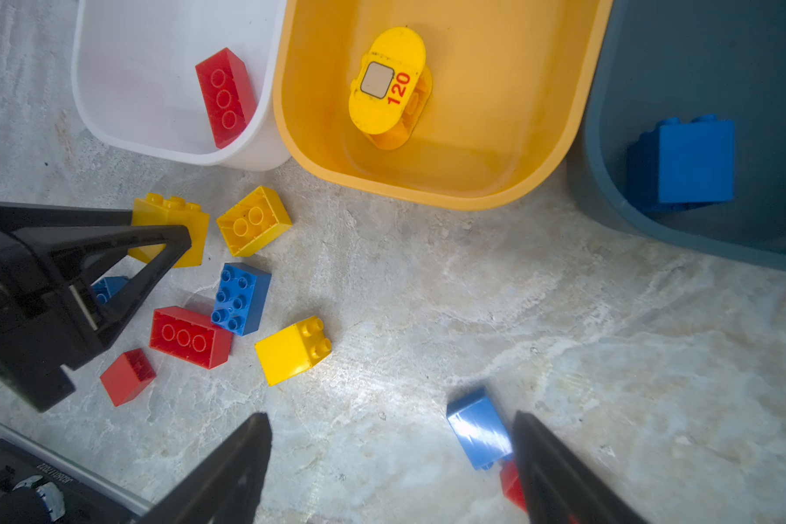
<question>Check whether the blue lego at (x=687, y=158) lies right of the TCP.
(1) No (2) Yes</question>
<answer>(2)</answer>
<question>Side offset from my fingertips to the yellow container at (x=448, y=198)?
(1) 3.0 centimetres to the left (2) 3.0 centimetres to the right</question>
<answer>(2)</answer>
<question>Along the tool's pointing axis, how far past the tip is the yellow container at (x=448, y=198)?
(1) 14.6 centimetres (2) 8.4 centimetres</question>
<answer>(2)</answer>
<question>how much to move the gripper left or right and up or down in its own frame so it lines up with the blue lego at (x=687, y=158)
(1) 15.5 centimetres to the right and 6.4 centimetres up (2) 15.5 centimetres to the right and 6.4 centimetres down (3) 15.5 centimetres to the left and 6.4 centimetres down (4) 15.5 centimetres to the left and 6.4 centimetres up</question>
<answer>(1)</answer>
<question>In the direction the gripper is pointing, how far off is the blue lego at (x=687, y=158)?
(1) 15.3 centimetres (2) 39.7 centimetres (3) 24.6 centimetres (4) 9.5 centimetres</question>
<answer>(4)</answer>
